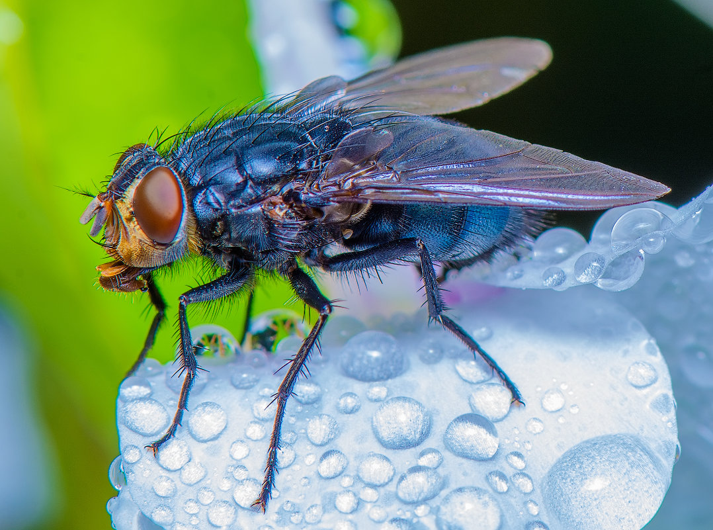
The fly — depth? It's roughly 2.7 centimeters from the lens.
Camera distance of the water droplet near x=372, y=357? Roughly 2.5 centimeters from the viewpoint.
What distance is pixel x=62, y=109 from the camera at? Depth: 2.8 centimeters.
what depth is pixel x=424, y=431 at 2.3 centimeters from the camera.
